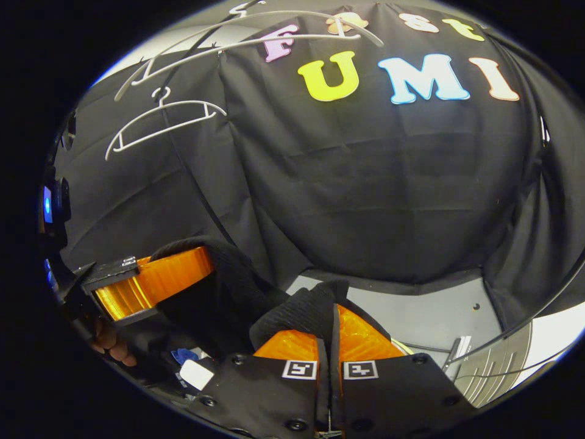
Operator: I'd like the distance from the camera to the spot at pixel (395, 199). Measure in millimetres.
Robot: 678 millimetres from the camera.
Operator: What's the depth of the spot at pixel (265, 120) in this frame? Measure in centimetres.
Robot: Roughly 79.9 centimetres.
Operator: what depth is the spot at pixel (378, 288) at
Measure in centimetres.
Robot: 91.1 centimetres.
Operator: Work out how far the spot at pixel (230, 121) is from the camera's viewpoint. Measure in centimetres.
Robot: Its depth is about 87.4 centimetres.
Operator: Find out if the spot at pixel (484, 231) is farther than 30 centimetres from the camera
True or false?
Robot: true
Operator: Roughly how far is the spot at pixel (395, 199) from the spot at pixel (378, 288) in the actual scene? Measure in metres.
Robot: Straight line: 0.564 metres.
